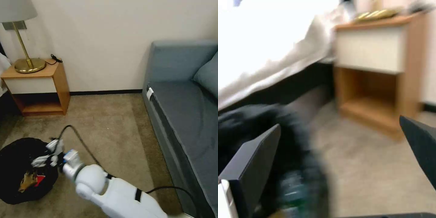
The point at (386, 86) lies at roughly 100.3 cm from the camera.
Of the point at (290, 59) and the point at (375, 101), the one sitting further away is the point at (375, 101).
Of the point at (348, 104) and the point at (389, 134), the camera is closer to the point at (389, 134).
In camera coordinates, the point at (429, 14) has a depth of 74.6 cm.
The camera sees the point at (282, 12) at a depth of 63.9 cm.
